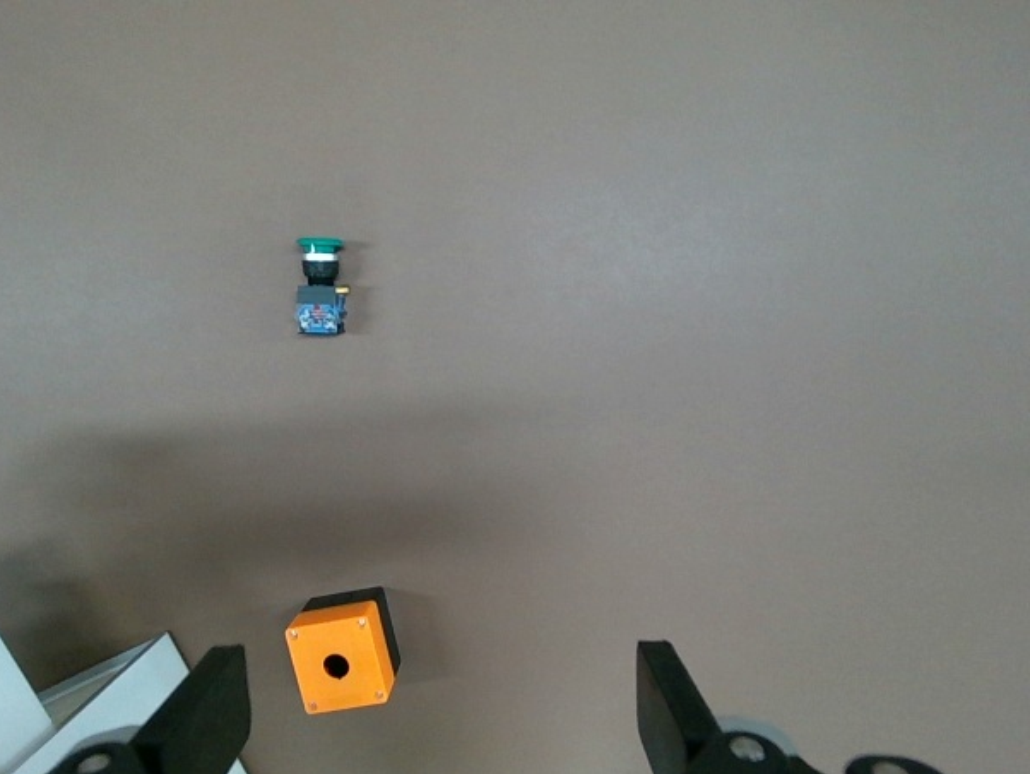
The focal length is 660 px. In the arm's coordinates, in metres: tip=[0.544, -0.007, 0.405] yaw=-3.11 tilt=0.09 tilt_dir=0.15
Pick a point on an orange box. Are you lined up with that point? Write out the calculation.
Orange box: pixel (339, 641)
Going straight down, the gripper lands at: (513, 422)
Gap right in the picture ≈ -0.142 m
Gap up in the picture ≈ -0.174 m
Picture right, in the arm's axes = (cos(yaw), sin(yaw)) = (cos(-3.11), sin(-3.11)) = (-1.000, -0.032)
Picture up, in the arm's axes = (-sin(yaw), cos(yaw)) = (0.032, -1.000)
Move = gap right · picture right + gap up · picture up = -0.142 · (-1.000, -0.032) + (-0.174) · (0.032, -1.000) = (0.136, 0.179) m
Goal = tip + move = (0.544, -0.007) + (0.136, 0.179) = (0.680, 0.172) m
Length of the move = √(0.136² + 0.179²) = 0.225 m
Lined up (within 0.02 m)? 0.225 ≥ 0.02, so no
